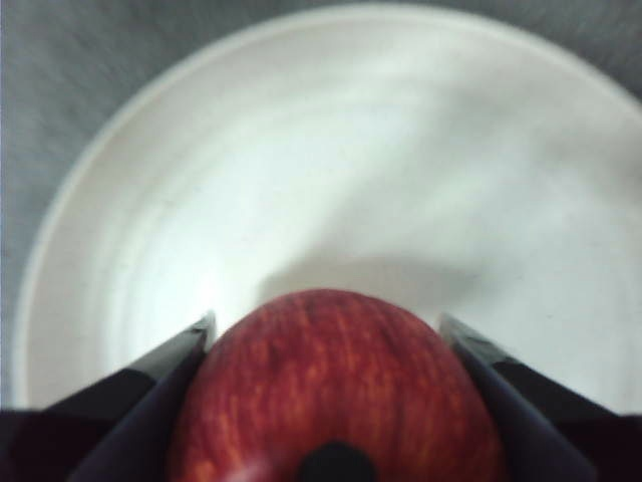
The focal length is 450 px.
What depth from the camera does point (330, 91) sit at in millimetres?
128

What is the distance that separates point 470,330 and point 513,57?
0.072m

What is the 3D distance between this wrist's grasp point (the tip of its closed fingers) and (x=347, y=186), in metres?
0.042

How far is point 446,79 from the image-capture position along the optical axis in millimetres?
123

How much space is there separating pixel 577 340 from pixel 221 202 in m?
0.113

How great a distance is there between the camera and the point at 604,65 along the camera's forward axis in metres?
0.141

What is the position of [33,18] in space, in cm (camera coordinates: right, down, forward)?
(-10.3, -7.7, 15.7)

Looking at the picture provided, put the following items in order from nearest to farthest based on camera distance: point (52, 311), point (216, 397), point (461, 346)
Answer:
point (216, 397), point (461, 346), point (52, 311)

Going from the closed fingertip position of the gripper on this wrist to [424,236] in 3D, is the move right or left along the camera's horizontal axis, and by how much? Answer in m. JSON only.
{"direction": "right", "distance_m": 0.029}

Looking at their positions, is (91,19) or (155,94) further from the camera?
(91,19)

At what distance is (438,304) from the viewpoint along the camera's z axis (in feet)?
0.453

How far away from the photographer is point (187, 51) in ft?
0.492

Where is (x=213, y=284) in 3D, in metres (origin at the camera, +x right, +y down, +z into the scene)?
(-0.037, 0.014, 0.143)

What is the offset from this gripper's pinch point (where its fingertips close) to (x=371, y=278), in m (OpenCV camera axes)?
(0.013, -0.014, 0.005)

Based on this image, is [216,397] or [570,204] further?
[570,204]

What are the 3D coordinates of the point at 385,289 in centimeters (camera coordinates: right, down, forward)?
(1.8, 1.6, 13.9)

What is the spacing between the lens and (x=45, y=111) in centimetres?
15.7

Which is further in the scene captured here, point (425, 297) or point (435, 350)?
point (425, 297)

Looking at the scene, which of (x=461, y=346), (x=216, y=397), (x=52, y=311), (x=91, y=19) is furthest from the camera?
(x=91, y=19)

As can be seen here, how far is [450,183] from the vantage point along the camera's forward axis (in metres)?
0.132

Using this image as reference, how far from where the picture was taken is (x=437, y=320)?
0.138m

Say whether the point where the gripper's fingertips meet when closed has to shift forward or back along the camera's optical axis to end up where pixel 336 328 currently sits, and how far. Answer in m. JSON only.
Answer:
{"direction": "back", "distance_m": 0.045}

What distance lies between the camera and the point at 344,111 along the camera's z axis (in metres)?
0.130

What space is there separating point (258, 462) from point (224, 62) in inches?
3.86

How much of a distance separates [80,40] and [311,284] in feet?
0.378

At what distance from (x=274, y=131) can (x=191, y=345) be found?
0.064 meters
